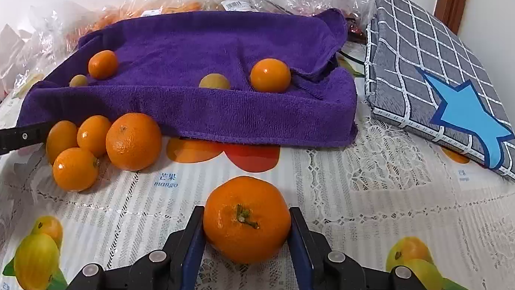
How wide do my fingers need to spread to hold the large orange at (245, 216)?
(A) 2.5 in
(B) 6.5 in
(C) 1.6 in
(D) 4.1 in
C
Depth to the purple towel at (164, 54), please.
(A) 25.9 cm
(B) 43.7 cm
A
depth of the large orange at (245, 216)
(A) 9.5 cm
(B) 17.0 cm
A
